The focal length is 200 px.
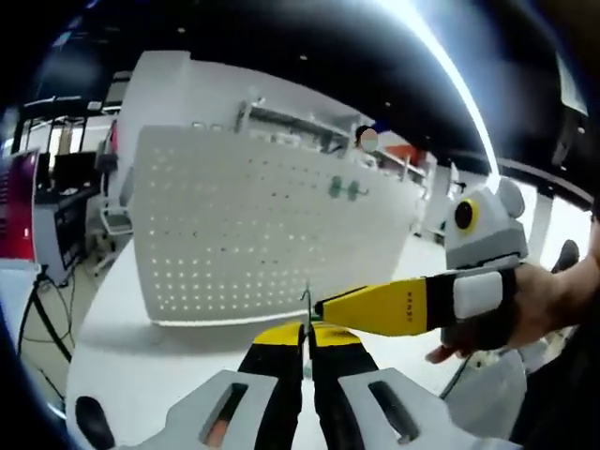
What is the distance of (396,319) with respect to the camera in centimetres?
7.7

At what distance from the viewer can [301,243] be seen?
0.398 meters

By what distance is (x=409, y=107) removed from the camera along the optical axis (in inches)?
101.08

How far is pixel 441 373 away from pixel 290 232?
47.8cm

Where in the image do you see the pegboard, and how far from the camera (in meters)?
(244,224), 0.329 meters

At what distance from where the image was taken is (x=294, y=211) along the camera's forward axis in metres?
0.368

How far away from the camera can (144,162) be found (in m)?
0.216

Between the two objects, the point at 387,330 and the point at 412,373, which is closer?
the point at 387,330

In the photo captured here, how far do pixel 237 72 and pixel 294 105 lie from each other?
3.380 ft

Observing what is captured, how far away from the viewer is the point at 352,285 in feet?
1.745

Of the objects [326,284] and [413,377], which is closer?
[413,377]

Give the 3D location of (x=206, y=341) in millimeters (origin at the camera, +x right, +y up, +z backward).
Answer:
(-188, -218, -312)

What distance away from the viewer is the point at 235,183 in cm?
29.9

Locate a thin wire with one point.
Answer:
(308, 307)

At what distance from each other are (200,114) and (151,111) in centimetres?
70.9

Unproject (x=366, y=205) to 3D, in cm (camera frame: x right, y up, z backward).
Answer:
(14.8, 5.7, -45.3)

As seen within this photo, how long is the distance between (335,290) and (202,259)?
0.337 meters

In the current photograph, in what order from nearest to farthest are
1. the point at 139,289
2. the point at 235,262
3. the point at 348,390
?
the point at 348,390, the point at 235,262, the point at 139,289

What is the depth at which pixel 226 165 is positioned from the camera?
28.2 centimetres
